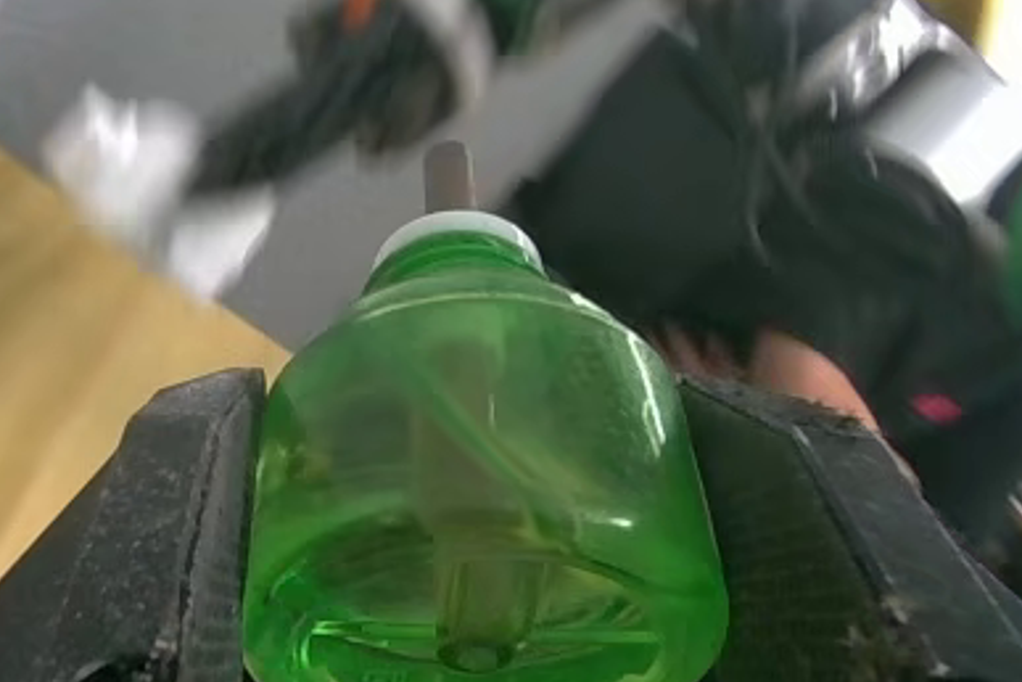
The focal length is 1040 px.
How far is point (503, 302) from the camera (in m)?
0.097
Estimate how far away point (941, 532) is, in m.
0.069
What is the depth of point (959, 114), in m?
0.382
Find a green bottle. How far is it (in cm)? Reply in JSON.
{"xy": [487, 561], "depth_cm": 8.5}
